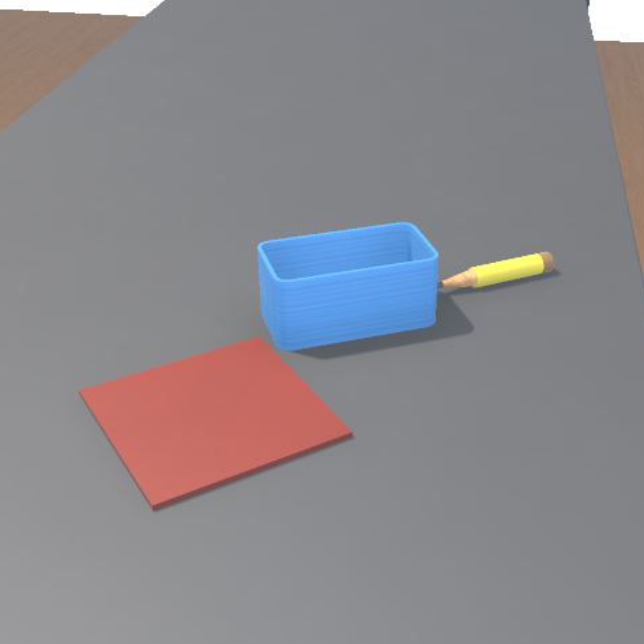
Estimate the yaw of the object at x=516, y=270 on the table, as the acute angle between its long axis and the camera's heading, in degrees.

69

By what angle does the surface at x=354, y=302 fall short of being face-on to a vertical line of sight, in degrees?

90

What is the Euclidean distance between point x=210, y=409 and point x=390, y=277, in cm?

13.1

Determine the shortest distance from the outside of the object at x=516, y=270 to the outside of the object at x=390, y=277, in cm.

0.8

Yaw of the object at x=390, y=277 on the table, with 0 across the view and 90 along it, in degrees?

16

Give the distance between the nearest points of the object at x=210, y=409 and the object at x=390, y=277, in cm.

0.6

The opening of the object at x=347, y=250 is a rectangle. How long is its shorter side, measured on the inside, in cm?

4.9

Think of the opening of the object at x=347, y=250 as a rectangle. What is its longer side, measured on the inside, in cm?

9.6

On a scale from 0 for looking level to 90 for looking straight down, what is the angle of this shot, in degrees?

31

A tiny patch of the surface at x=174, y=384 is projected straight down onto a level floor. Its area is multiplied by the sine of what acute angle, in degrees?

90

